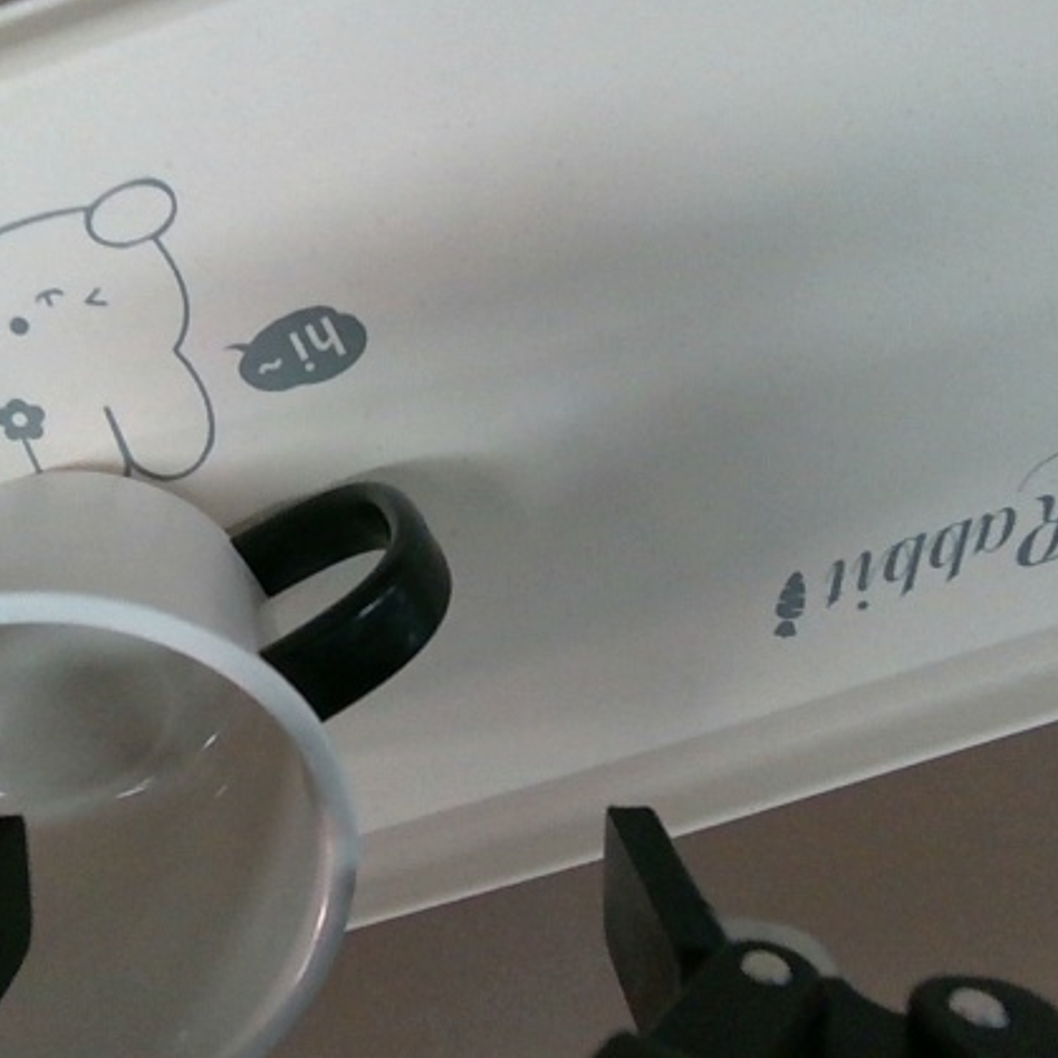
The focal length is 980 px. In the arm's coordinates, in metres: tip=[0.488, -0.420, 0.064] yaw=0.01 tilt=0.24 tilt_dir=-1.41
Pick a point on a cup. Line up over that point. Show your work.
Cup: pixel (59, 660)
Going straight down, the gripper lands at: (323, 832)
Offset right in the picture ≈ -0.060 m
Offset up in the picture ≈ 0.001 m
Picture right, in the arm's axes = (cos(yaw), sin(yaw)) = (cos(0.01), sin(0.01)) = (1.000, 0.010)
Picture up, in the arm's axes = (-sin(yaw), cos(yaw)) = (-0.010, 1.000)
Move = offset right × picture right + offset up × picture up = -0.060 × (1.000, 0.010) + 0.001 × (-0.010, 1.000) = (-0.060, 0.000) m
Goal = tip + move = (0.488, -0.420) + (-0.060, 0.000) = (0.428, -0.420) m
Distance to move = √((-0.060)² + 0.000²) = 0.060 m
Lined up before moving (within 0.02 m)? 0.060 ≥ 0.02, so no
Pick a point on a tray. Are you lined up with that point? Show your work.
Tray: pixel (693, 213)
Going straight down, the gripper lands at: (323, 832)
Offset right in the picture ≈ 0.079 m
Offset up in the picture ≈ 0.094 m
Picture right, in the arm's axes = (cos(yaw), sin(yaw)) = (cos(0.01), sin(0.01)) = (1.000, 0.010)
Picture up, in the arm's axes = (-sin(yaw), cos(yaw)) = (-0.010, 1.000)
Move = offset right × picture right + offset up × picture up = 0.079 × (1.000, 0.010) + 0.094 × (-0.010, 1.000) = (0.078, 0.095) m
Goal = tip + move = (0.488, -0.420) + (0.078, 0.095) = (0.566, -0.325) m
Distance to move = √(0.078² + 0.095²) = 0.123 m
Lined up (within 0.02 m)? 0.123 ≥ 0.02, so no
